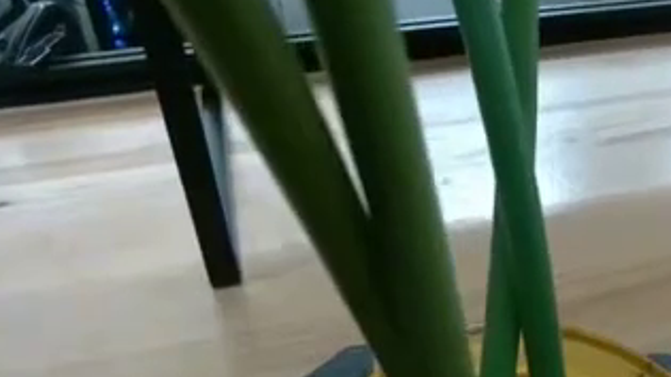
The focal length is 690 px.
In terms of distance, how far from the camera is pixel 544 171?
1.039 ft

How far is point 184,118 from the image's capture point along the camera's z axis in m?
0.230

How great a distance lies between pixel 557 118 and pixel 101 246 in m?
0.231

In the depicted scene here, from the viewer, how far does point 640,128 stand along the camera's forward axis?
34.6cm

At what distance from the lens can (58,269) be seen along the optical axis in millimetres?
288

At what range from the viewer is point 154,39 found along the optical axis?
0.215m

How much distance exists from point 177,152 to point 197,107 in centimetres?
1.8

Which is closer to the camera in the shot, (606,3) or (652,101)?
(652,101)

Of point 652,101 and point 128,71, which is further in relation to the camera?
point 128,71

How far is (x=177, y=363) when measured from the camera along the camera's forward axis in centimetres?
23.5

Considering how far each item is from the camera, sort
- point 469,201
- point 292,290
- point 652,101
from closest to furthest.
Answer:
1. point 292,290
2. point 469,201
3. point 652,101

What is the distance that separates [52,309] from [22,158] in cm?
13.2

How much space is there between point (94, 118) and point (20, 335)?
0.177 m

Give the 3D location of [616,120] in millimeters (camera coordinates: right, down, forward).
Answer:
(150, -37, 355)

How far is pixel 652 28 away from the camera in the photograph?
466 millimetres

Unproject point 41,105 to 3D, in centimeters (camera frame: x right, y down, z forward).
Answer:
(-16.6, -4.6, 44.0)

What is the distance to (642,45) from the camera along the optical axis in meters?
0.443

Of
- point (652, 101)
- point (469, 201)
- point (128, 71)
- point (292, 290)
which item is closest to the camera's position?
point (292, 290)

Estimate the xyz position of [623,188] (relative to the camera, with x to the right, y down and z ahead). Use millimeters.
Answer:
(130, -1, 297)

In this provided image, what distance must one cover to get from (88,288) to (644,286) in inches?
8.20

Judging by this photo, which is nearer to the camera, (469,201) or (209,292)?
(209,292)

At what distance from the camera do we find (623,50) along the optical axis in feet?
1.449

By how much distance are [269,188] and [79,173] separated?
0.095 meters
